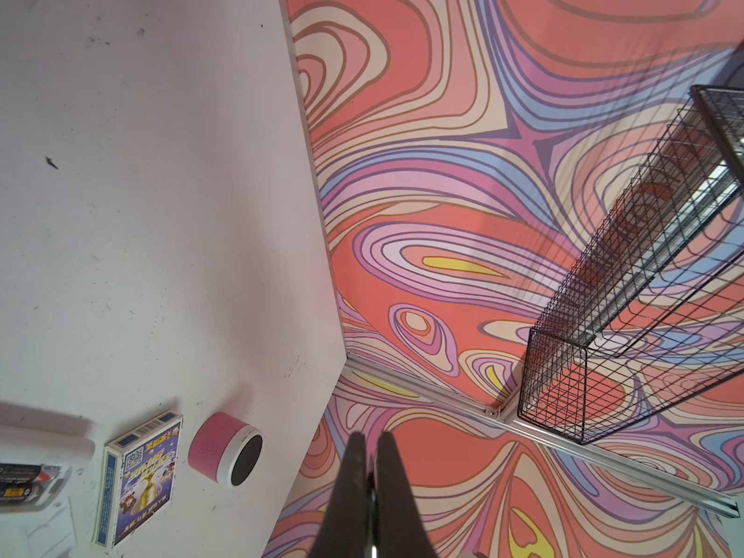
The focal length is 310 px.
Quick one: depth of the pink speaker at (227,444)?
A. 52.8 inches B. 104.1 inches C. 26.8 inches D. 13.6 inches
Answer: D. 13.6 inches
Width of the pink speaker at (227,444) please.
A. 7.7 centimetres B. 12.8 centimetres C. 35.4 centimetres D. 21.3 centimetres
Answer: A. 7.7 centimetres
